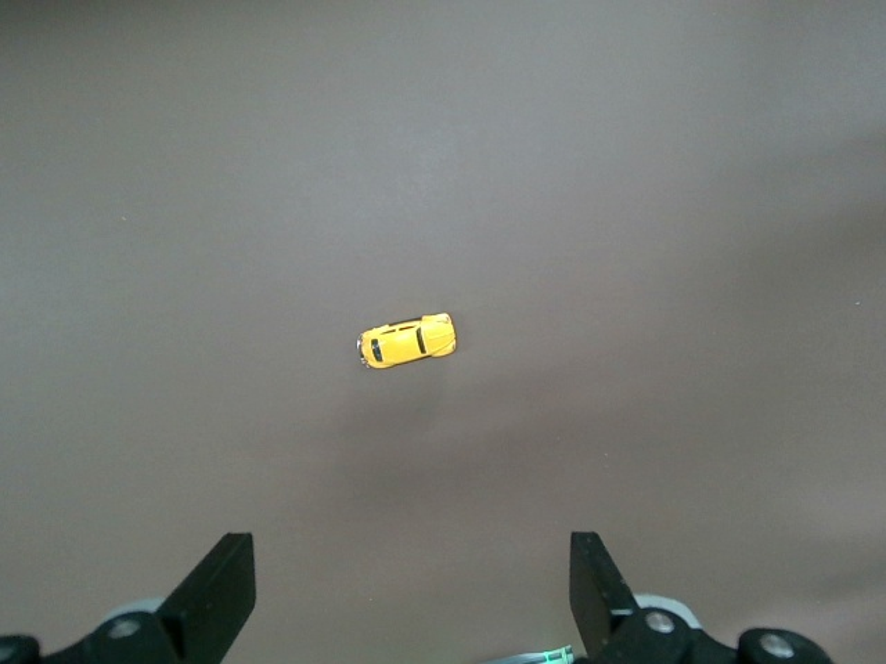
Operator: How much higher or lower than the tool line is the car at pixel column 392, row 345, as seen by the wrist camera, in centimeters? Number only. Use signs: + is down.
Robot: -1.7
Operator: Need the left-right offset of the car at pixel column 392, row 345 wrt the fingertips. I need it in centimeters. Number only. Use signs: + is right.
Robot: -5.1
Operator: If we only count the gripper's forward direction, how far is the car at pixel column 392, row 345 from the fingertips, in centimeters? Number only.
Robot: 42.8
